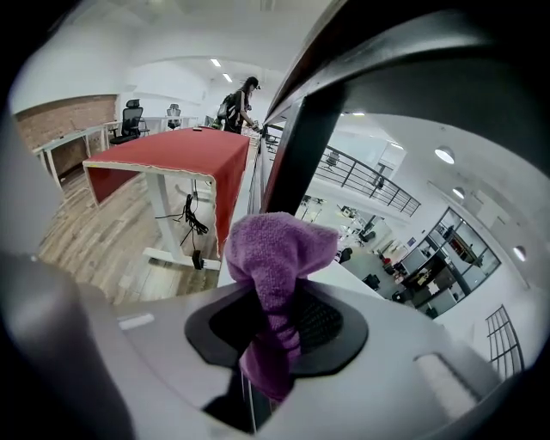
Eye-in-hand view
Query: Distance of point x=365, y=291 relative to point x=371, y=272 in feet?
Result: 16.2 ft
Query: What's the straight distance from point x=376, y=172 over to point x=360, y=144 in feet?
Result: 9.3 ft
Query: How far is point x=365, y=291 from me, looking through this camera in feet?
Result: 4.4 ft
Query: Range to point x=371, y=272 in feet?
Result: 15.9 ft
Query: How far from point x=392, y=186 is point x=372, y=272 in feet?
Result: 12.7 ft
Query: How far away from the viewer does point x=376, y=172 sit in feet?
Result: 10.6 ft
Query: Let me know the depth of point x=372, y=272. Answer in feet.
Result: 16.0 ft
